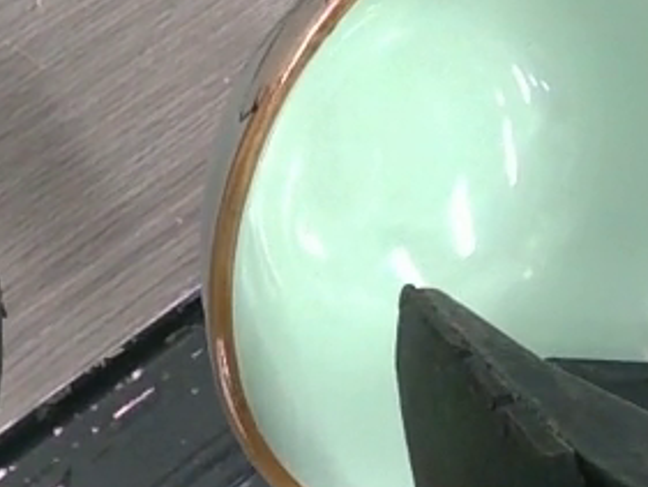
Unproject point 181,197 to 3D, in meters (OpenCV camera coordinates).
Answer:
(-0.051, -0.017, 0.350)

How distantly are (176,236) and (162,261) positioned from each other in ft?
0.033

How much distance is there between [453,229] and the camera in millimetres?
195

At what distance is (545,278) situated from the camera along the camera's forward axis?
0.665 feet

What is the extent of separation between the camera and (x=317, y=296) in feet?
0.592

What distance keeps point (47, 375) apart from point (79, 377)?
12 mm

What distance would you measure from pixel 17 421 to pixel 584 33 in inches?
9.32

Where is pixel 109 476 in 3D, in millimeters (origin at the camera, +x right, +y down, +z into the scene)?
(-76, 82, 350)

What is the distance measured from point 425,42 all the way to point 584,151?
0.043 meters

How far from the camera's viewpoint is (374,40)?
6.50 inches

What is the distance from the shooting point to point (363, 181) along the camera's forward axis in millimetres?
180

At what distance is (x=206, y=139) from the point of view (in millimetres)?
351

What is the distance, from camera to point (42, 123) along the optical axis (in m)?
0.323

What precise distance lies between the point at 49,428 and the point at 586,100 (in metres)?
0.225

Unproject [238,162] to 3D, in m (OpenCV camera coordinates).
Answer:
(-0.012, -0.011, 0.137)

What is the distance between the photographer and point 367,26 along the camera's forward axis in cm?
16.2

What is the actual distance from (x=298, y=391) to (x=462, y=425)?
0.066 metres

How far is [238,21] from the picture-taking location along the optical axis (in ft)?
1.154
